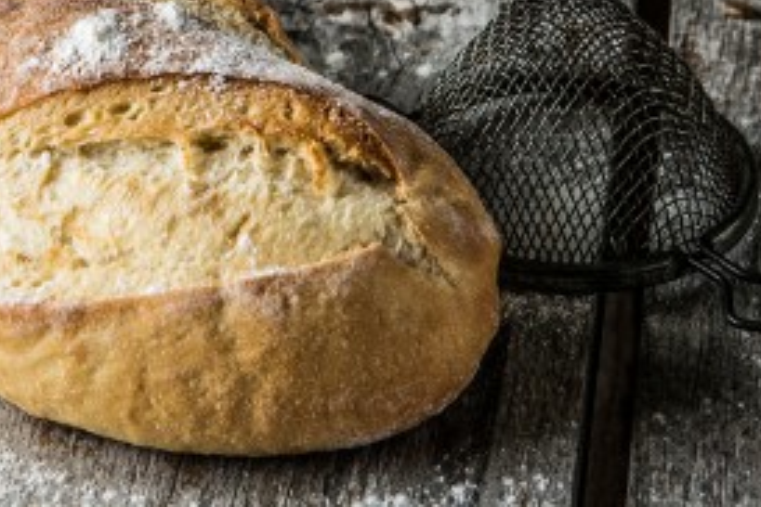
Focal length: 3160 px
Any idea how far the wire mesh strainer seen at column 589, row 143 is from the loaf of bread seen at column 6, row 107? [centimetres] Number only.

15.6

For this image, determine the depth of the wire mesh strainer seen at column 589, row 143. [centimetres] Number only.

79.7

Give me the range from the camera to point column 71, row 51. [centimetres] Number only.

74.4

